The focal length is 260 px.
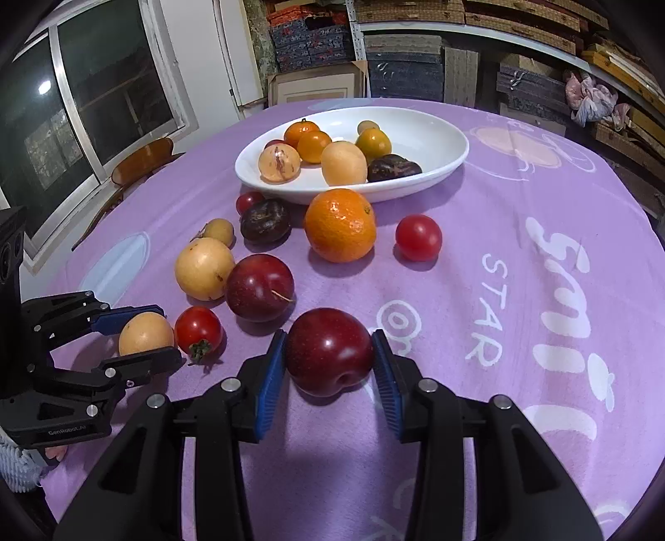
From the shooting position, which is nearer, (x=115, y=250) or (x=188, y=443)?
(x=188, y=443)

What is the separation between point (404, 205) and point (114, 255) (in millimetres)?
362

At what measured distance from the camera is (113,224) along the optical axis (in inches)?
13.02

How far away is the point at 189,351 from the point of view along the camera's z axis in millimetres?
127

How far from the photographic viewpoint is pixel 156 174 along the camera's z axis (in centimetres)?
44.5

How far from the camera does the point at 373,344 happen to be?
4.47 inches

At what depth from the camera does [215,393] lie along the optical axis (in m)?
0.072

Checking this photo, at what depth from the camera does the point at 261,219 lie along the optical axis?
0.191 metres

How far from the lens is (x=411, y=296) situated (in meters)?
0.151

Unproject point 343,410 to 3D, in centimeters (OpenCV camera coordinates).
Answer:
(0.7, 6.7, 11.3)

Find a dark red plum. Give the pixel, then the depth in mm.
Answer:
(328, 352), 99 mm

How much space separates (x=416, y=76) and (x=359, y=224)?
4.255 ft

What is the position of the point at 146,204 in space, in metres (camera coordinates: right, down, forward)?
(-0.310, -0.119, 0.340)

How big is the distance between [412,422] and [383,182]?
149mm

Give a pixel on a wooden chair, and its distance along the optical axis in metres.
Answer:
[141, 160], 0.764 metres

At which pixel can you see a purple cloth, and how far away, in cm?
[540,291], 13.1 cm

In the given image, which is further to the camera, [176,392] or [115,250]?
[115,250]

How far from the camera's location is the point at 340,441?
10.3 cm

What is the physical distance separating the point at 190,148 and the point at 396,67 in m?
1.178
